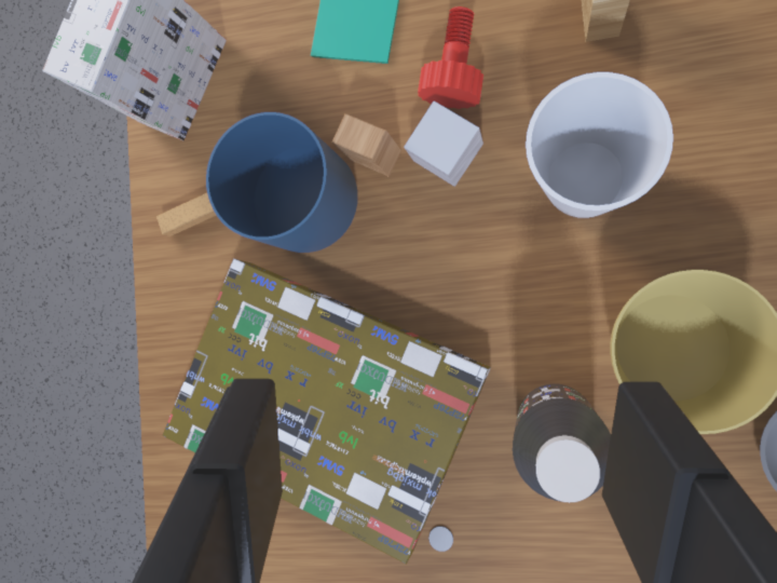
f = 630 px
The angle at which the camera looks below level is 77 deg.
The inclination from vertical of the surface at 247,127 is 0 deg.
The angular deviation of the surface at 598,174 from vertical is 90 deg.
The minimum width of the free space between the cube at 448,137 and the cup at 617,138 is 47 mm.
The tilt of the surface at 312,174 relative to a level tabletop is 0 deg.
